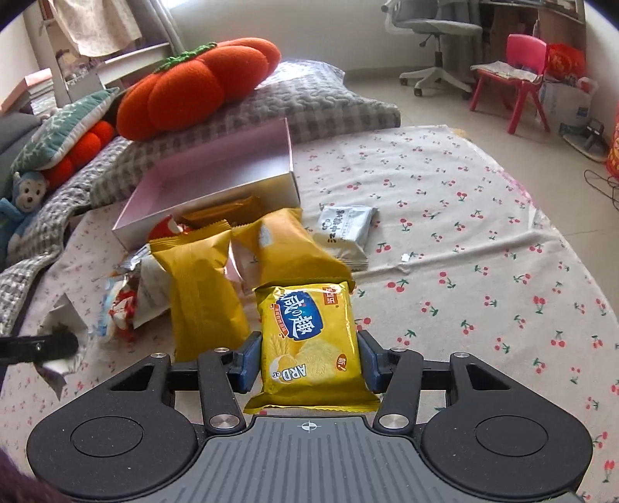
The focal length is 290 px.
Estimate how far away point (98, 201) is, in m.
0.473
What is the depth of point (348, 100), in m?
0.428
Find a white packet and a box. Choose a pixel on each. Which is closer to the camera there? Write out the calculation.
White packet: pixel (342, 229), depth ≈ 26.2 cm
Box: pixel (248, 163), depth ≈ 42.7 cm
Comparison: 26.2 < 42.7
Closer to the camera: white packet
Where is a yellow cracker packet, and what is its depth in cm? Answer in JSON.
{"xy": [310, 365], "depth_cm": 11.2}
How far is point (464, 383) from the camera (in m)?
0.067
